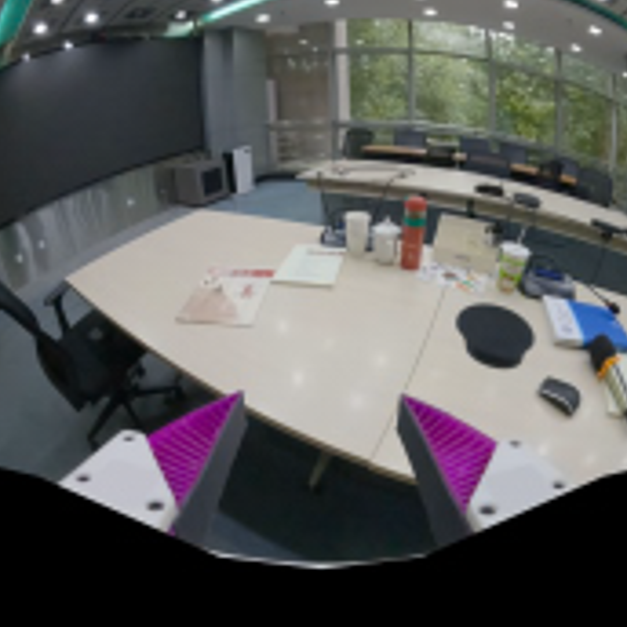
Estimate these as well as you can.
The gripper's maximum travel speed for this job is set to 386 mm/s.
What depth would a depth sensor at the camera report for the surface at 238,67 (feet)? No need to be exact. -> 13 feet.
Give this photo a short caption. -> Gripper facing a meeting room table
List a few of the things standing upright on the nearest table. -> Red bottle, white cups, patterned cup
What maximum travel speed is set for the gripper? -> The maximum travel speed is set to 386 mm/s.
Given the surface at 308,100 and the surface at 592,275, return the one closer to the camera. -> The surface at 592,275.
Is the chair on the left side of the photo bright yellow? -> No, the chair on the left is black.
